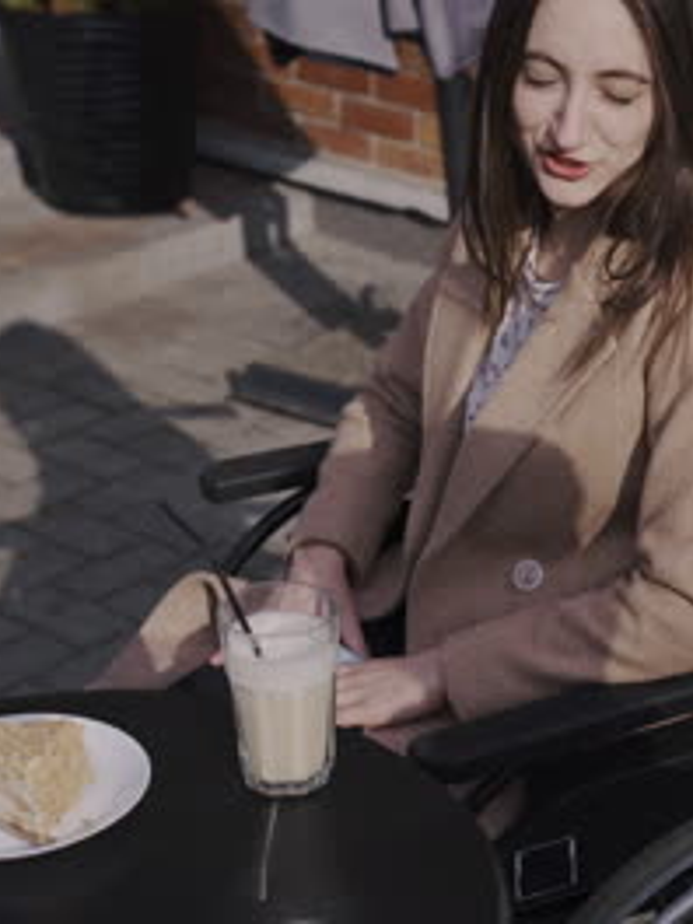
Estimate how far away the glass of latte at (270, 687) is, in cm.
222.9
